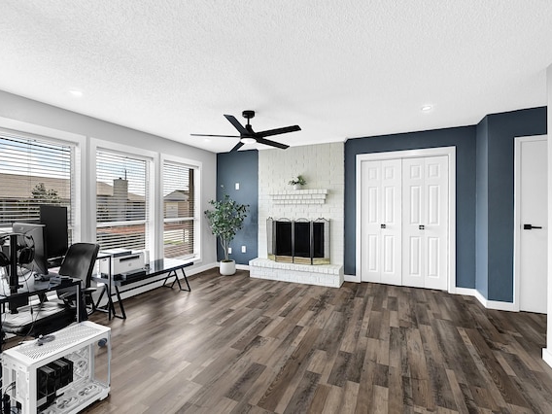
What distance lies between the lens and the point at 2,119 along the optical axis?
272 centimetres

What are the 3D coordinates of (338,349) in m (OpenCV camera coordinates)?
(0.58, 1.33, 2.61)

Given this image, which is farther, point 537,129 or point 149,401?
point 537,129

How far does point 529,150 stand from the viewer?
11.4ft

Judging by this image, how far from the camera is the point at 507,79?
2.68m

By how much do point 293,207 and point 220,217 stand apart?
4.71ft

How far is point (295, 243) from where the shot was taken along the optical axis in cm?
525

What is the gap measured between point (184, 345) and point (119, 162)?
2818mm

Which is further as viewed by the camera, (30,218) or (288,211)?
(288,211)

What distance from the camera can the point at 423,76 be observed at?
101 inches

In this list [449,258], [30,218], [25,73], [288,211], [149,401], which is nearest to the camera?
[149,401]

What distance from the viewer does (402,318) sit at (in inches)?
133

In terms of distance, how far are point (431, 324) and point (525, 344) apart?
2.58ft

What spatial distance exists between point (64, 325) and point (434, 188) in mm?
4961

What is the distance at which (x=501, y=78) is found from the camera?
2.65 meters

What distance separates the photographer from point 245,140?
11.0ft

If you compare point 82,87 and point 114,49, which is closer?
point 114,49

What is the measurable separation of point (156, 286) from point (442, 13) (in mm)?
4781

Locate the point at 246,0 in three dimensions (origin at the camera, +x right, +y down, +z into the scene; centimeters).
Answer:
(-17, -119, 159)

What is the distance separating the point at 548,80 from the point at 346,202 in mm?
2961

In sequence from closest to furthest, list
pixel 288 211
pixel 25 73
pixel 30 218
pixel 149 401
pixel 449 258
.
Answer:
pixel 149 401 → pixel 25 73 → pixel 30 218 → pixel 449 258 → pixel 288 211

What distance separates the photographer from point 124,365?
2279mm

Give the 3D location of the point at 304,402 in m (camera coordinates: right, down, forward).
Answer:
(0.19, 1.33, 1.89)
